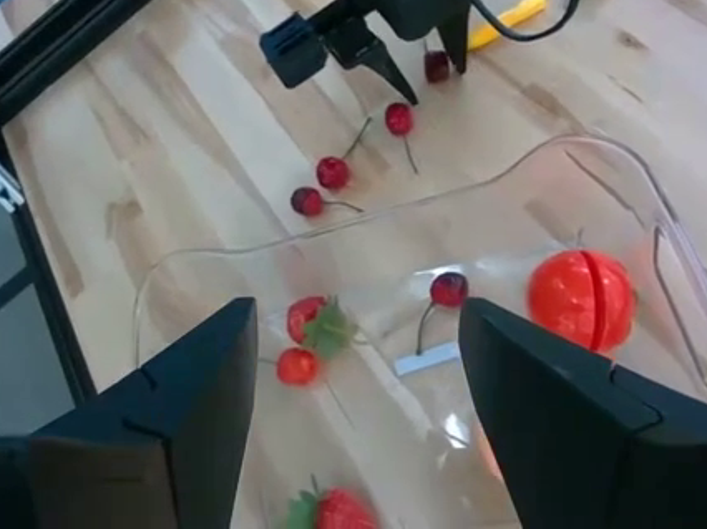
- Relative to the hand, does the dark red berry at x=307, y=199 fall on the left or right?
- left
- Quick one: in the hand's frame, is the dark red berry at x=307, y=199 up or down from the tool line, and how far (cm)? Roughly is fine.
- down 6cm
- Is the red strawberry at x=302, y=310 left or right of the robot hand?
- left
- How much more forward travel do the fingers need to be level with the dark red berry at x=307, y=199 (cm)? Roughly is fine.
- 26cm
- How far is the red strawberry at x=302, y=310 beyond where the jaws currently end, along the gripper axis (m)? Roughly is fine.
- 0.20m
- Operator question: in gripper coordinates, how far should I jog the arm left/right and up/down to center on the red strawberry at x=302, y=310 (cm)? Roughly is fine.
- left 2cm, down 11cm
